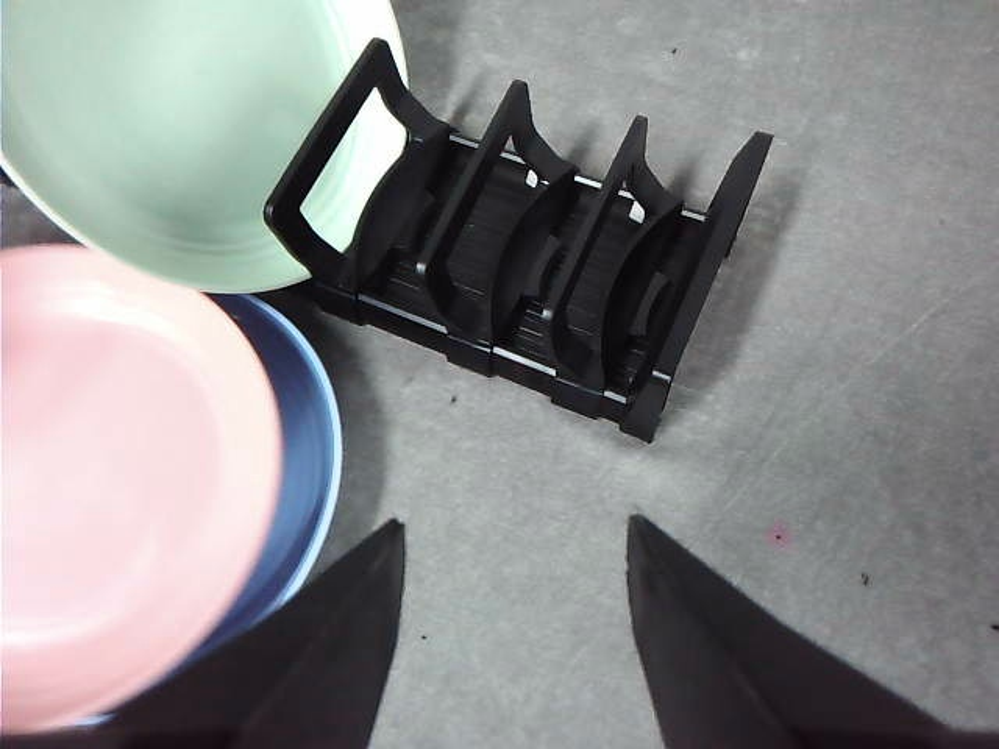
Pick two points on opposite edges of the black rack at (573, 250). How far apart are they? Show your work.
Real span ≈ 17.9 cm
Edge pixels: (314, 128), (707, 288)
Span in pixels = √((707 - 314)² + (288 - 128)²) = 424 px
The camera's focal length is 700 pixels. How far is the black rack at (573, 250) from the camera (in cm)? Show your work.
Depth = focal length · real span / span in pixels = 700 · 17.9 / 424 = 29.6 cm
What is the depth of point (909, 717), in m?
0.066
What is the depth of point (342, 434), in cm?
33.9
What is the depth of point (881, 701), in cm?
6.9
